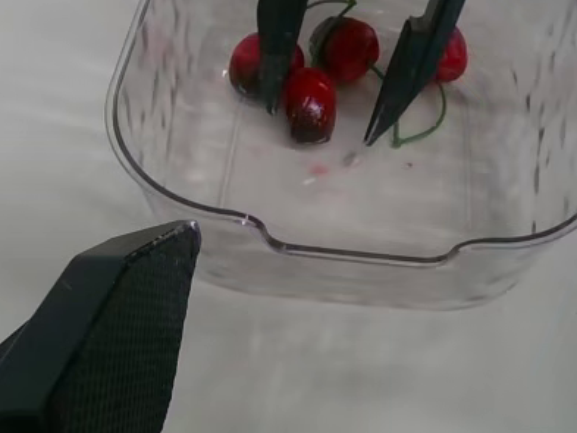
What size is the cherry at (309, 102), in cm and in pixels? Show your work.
Physical size ≈ 3.1 cm
Opposite edges: (309, 68), (309, 143)
Size in pixels = 143 - 68 = 75 px
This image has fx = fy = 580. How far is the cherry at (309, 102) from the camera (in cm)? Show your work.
Depth = focal length × physical size / size in pixels = 580 × 3.1 / 75 = 24.0 cm
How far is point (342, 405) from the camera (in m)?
0.201
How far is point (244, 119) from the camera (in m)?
0.256
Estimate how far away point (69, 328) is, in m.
0.062
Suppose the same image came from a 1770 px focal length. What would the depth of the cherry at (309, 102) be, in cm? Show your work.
Depth = focal length × physical size / size in pixels = 1770 × 3.1 / 75 = 73.2 cm
